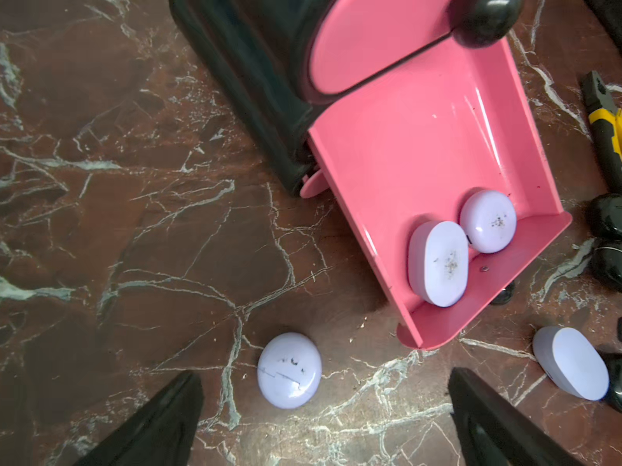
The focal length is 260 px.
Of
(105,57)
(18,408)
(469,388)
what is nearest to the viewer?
(469,388)

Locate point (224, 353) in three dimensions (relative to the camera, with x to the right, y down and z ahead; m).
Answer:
(-0.068, 0.091, 0.215)

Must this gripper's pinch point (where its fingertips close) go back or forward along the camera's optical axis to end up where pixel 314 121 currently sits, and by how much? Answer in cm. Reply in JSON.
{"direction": "forward", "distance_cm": 4.5}

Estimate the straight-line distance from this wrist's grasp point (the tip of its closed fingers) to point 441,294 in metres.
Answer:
0.126

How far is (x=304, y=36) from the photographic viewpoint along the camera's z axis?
9.0 centimetres

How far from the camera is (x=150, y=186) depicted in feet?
0.787

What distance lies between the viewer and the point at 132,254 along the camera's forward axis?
8.89 inches

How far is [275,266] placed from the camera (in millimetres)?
234

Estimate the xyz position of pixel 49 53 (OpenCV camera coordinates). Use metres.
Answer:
(-0.246, -0.160, 0.260)

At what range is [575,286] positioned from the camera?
25.6 cm

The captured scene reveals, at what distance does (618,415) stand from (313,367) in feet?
0.976

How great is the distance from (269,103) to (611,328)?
1.246 feet

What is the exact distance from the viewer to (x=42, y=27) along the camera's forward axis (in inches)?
10.45

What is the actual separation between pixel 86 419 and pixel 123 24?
13.19 inches

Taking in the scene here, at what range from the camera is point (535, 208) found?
22.4 cm

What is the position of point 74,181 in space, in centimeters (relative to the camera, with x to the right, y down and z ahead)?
(-20.1, -4.1, 23.5)

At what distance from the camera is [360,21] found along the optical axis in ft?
0.309

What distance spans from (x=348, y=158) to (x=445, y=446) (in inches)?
9.25

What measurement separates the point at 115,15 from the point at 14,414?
0.337 m

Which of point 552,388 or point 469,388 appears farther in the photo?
point 552,388

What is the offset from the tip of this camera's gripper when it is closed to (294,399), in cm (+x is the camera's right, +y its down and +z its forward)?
(-1.7, 6.4, 9.7)

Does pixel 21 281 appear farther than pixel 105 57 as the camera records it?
No

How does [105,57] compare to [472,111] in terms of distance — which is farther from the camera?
[105,57]

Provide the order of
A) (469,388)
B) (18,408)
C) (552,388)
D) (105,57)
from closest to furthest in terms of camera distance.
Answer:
(469,388), (18,408), (552,388), (105,57)

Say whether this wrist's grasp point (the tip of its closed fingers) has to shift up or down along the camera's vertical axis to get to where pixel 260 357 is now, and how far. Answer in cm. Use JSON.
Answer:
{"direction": "down", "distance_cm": 4.5}

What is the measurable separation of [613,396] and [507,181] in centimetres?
20.4

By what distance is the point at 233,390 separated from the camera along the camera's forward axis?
0.209 meters
